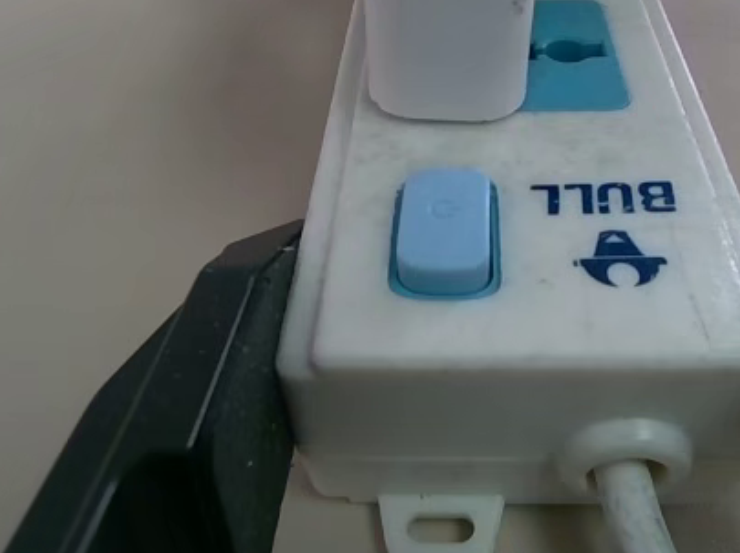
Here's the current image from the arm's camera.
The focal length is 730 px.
From the camera's angle, does the power strip head right if it's pushed at the blue switch?
A: yes
B: no
B
If the blue switch and the power strip traded places in a tray, with the blue switch moving to where the power strip is, which way in the image would the blue switch move, right or left?
A: right
B: left
A
